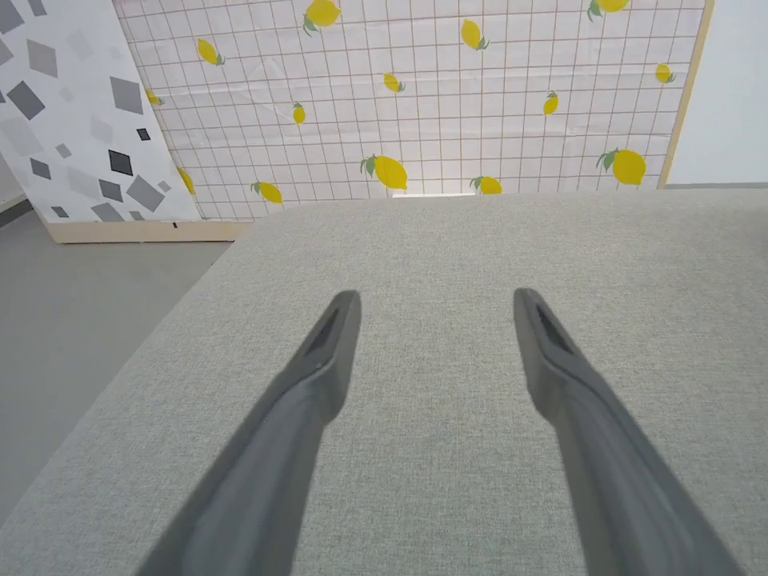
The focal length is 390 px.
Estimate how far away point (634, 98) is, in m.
0.85
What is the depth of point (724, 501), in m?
0.19
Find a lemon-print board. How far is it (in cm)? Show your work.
Pixel: (331, 101)
Endpoints: (153, 110), (679, 110)
Size in the image = 679 − 153 = 526 px
Real size ≈ 124.4 cm
Distance from the camera = focal length × real size ÷ size in the image = 390 × 124.4 ÷ 526 = 92.2 cm
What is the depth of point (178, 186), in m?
1.07
